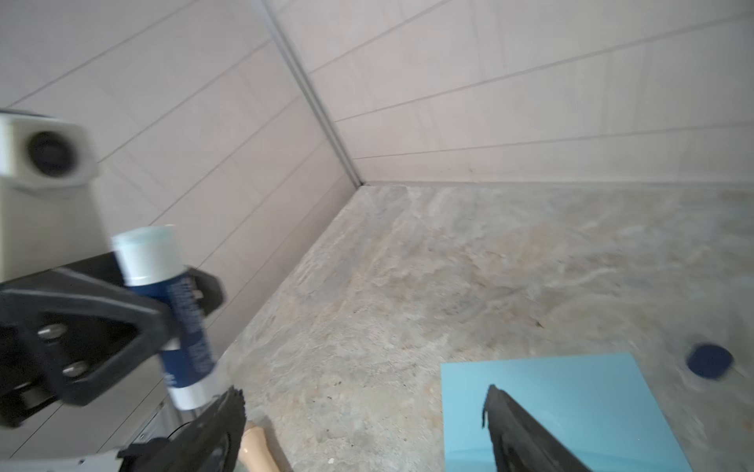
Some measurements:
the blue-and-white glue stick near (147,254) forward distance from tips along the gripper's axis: 5.0 centimeters.
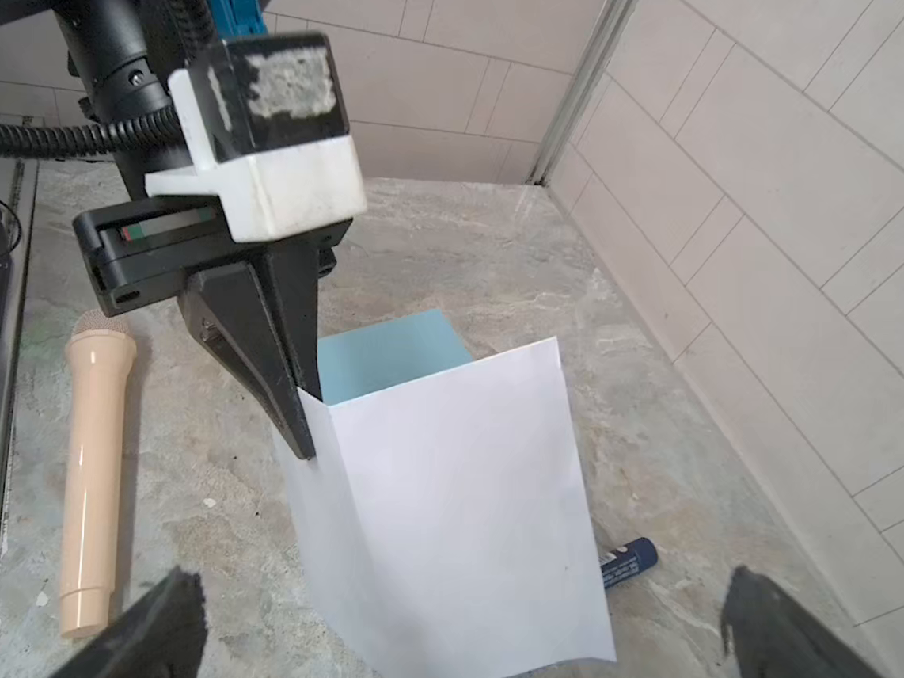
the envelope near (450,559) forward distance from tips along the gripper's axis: 7.5 centimeters.
